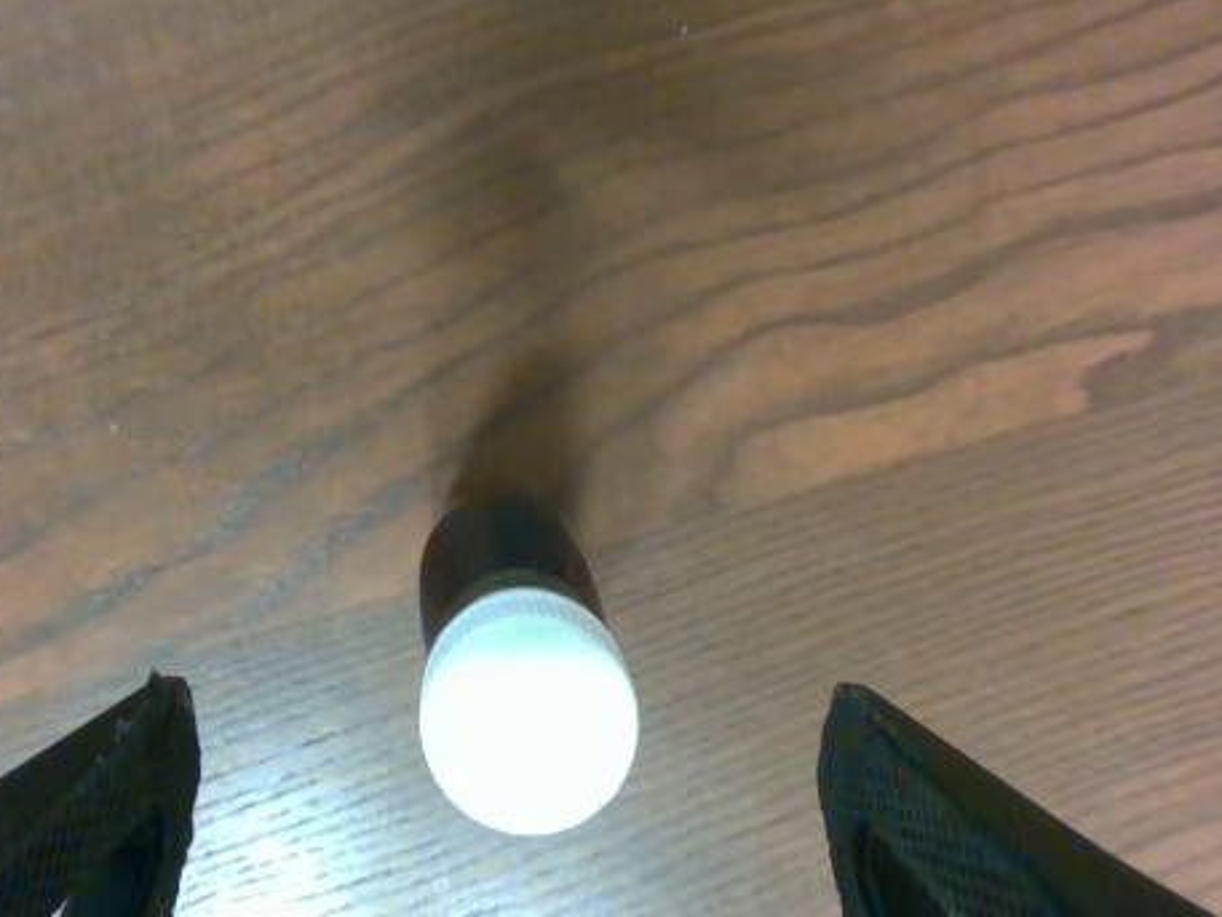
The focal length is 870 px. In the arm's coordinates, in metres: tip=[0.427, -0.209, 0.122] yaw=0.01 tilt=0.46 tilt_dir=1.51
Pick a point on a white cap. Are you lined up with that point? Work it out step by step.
White cap: pixel (530, 720)
Where the gripper would land: (501, 689)
Offset right in the image ≈ 0.004 m
Offset up in the image ≈ -0.005 m
Image right, in the arm's axes = (cos(yaw), sin(yaw)) = (cos(0.01), sin(0.01)) = (1.000, 0.010)
Image up, in the arm's axes = (-sin(yaw), cos(yaw)) = (-0.010, 1.000)
Move = offset right × image right + offset up × image up = 0.004 × (1.000, 0.010) + (-0.005) × (-0.010, 1.000) = (0.004, -0.005) m
New position = tip + move = (0.427, -0.209) + (0.004, -0.005) = (0.431, -0.214) m
Length of the move = √(0.004² + (-0.005)²) = 0.006 m
Lined up (within 0.02 m)? 0.006 < 0.02, so yes
